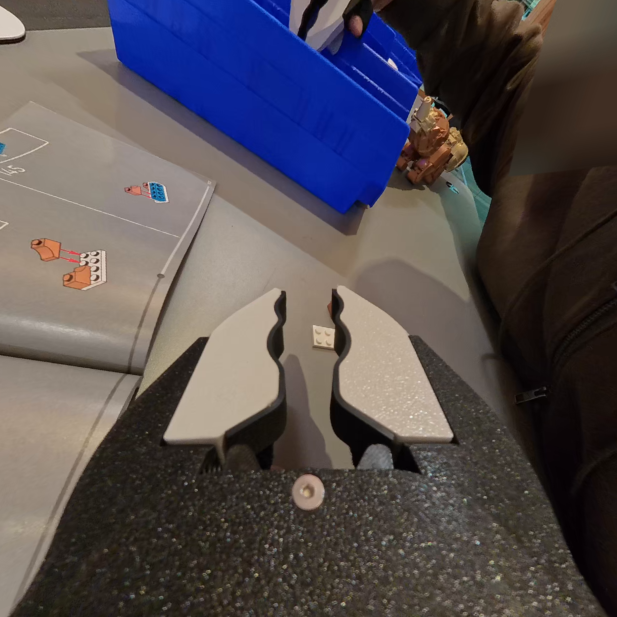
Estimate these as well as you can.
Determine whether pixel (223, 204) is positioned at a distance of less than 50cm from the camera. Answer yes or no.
Yes

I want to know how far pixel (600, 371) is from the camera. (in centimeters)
19.4

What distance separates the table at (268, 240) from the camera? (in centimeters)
22.7

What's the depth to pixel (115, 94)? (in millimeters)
236

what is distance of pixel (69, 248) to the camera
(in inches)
4.9

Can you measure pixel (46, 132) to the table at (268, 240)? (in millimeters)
161

